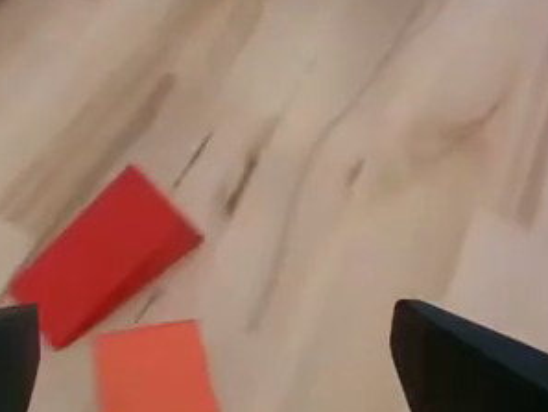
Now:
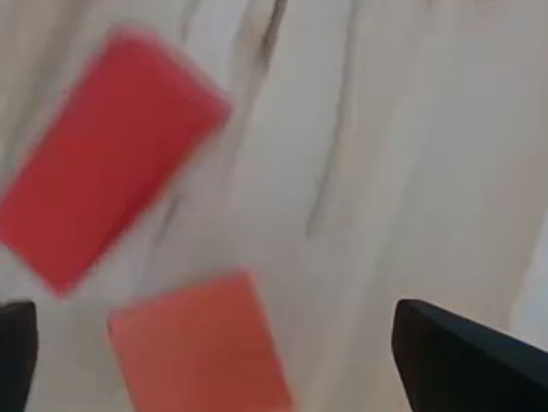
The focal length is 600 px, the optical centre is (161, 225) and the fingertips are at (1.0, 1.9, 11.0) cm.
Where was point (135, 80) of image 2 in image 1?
[138, 197]
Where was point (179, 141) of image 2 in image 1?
[162, 243]
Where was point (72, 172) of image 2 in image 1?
[83, 255]
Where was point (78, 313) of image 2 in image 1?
[68, 360]
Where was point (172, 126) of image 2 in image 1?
[157, 231]
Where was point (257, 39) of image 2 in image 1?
[227, 199]
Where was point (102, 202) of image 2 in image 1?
[101, 278]
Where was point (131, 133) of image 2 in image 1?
[130, 232]
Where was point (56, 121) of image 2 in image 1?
[77, 220]
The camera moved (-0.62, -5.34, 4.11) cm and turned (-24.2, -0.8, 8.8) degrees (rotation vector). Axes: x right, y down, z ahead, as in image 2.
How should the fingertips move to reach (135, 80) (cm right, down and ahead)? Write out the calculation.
Same point in image 1: (138, 197)
Lens distortion: small
With the camera's turn undone = (138, 197) rotated by (24.2, 0.8, -8.8) degrees = (119, -74)
Shift in y = -74 − 80 = -154 px
Pixels from centre = -74 − 225 = -299 px
Depth = (focal length × move down − pixels from centre × move ahead) / shift = (600 × (-5.34) − (-299) × 4.11) / (-154) = (-3204 − (-1228.89)) / (-154) = -1975.11 / (-154) = 12.8 cm
Right of the camera = (x − centre x) × depth / focal length = (135 − 161) × 12.8 / 600 = -0.6 cm
Down from the camera = (y − centre y) × depth / focal length = (80 − 225) × 12.8 / 600 = -3.1 cm
Offset = (right, down, depth) − fingertips = (-0.6, -3.1, 12.8) − (1.0, 1.9, 11.0) = (-1.6, -5.0, 1.8) cm
Between the fingers? no
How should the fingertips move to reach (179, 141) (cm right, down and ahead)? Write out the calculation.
Same point in image 1: (162, 243)
Lens distortion: small
With the camera's turn undone = (162, 243) rotated by (24.2, 0.8, -8.8) degrees = (153, -23)
Shift in y = -23 − 141 = -164 px
Pixels from centre = -23 − 225 = -248 px
Depth = (focal length × move down − pixels from centre × move ahead) / shift = (600 × (-5.34) − (-248) × 4.11) / (-164) = (-3204 − (-1019.28)) / (-164) = -2184.72 / (-164) = 13.3 cm
Right of the camera = (x − centre x) × depth / focal length = (179 − 161) × 13.3 / 600 = 0.4 cm
Down from the camera = (y − centre y) × depth / focal length = (141 − 225) × 13.3 / 600 = -1.9 cm
Offset = (right, down, depth) − fingertips = (0.4, -1.9, 13.3) − (1.0, 1.9, 11.0) = (-0.6, -3.8, 2.3) cm
Between the fingers? no
